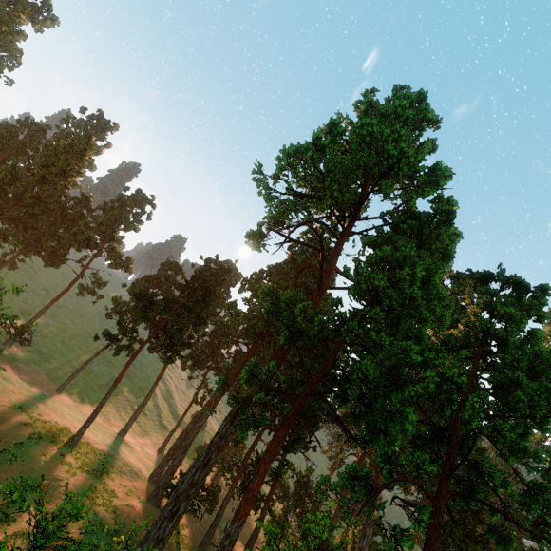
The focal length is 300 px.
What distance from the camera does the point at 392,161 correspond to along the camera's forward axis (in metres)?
22.9

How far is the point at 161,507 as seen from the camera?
28.2m

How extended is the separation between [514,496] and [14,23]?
324 ft

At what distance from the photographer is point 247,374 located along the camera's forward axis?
1809cm

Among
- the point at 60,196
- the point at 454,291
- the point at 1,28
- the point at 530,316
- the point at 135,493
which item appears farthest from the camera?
the point at 1,28

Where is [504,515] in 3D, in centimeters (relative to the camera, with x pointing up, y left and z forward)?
(-1108, -1057, 1421)

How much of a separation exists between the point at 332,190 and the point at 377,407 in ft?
53.5

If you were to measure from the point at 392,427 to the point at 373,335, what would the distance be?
14.8 ft

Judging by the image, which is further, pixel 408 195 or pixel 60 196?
pixel 60 196

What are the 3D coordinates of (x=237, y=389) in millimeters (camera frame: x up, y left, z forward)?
(-14454, 4897, 37922)

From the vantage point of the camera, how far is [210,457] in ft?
66.0

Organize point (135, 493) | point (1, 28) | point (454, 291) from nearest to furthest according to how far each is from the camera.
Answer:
1. point (135, 493)
2. point (454, 291)
3. point (1, 28)

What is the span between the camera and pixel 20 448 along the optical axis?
2293 cm

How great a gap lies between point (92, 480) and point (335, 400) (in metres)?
22.4

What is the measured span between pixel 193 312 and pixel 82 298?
5902 centimetres

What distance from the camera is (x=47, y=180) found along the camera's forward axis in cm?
4444

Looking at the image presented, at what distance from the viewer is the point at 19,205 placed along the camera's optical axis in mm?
43484

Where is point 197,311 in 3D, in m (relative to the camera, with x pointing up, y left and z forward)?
(-4.21, 9.27, 35.40)

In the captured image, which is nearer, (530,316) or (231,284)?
(530,316)

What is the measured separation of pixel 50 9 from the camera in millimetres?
66162

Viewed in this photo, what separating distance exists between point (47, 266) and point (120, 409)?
82.1ft

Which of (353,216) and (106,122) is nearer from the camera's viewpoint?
(353,216)

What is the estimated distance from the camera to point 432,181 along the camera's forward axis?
70.6ft
